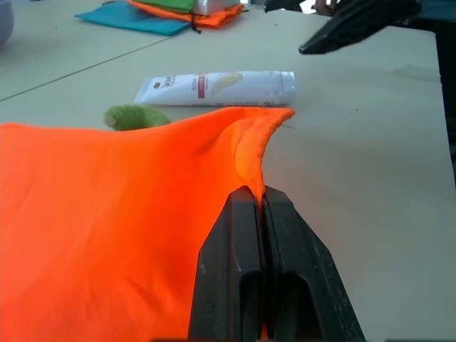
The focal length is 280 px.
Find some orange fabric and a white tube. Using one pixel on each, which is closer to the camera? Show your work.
Orange fabric: pixel (217, 19), depth ≈ 50.4 cm
White tube: pixel (244, 88), depth ≈ 28.1 cm
Depths: 28.1 < 50.4
Closer to the camera: white tube
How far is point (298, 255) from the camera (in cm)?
6.3
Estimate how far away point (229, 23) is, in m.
0.543
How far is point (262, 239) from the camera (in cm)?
7.2
